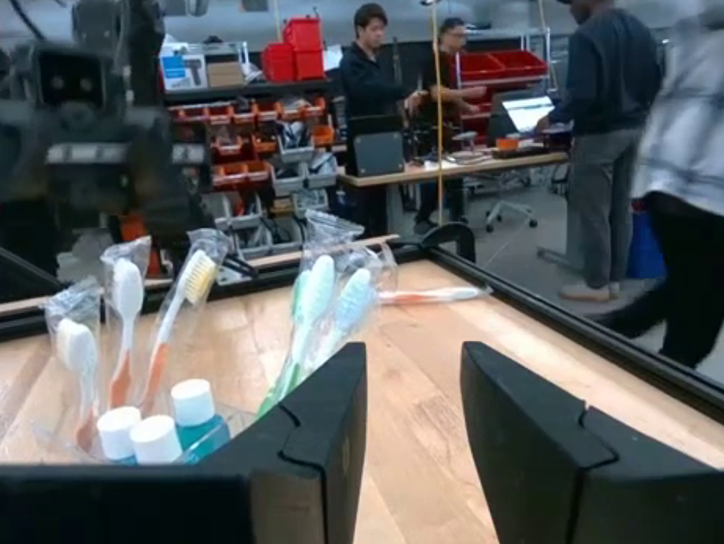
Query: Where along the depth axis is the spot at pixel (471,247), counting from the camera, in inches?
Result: 32.9 inches.
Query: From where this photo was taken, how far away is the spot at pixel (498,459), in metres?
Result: 0.083 metres.
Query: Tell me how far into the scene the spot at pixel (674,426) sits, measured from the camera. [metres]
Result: 0.366 metres.
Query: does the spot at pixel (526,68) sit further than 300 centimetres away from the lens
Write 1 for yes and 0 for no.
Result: 1
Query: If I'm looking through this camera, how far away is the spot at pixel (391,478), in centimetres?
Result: 34.6 centimetres.
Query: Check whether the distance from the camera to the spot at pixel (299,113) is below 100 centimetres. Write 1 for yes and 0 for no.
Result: 0
